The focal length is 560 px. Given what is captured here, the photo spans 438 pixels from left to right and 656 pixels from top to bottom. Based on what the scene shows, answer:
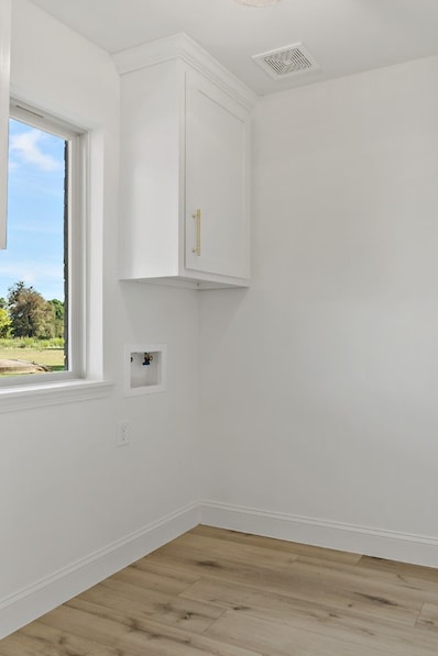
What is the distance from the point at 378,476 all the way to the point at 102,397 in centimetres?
138

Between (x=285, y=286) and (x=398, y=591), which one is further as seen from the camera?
(x=285, y=286)

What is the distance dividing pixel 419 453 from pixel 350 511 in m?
0.48

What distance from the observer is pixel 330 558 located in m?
2.73

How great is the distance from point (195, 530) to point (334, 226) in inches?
72.2

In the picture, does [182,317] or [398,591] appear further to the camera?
[182,317]

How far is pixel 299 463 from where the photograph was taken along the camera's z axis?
2957mm

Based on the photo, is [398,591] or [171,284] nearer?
[398,591]

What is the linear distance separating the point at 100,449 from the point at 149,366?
0.53 m

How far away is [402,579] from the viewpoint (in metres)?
2.47

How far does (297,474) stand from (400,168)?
166 cm

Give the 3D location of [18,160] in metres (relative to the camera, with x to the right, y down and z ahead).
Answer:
(-0.85, -0.71, 2.43)

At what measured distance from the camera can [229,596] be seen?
7.80 feet

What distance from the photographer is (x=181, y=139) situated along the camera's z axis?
2566mm

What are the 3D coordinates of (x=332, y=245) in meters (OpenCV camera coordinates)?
(0.60, -0.43, 2.86)

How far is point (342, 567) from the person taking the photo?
2620mm

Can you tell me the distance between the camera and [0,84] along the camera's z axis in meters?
1.74

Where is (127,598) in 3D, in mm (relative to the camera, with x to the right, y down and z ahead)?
(-373, 1119, 2392)

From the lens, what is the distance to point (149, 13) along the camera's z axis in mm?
2327

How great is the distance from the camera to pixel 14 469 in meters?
2.21

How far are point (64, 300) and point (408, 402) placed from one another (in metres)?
1.70
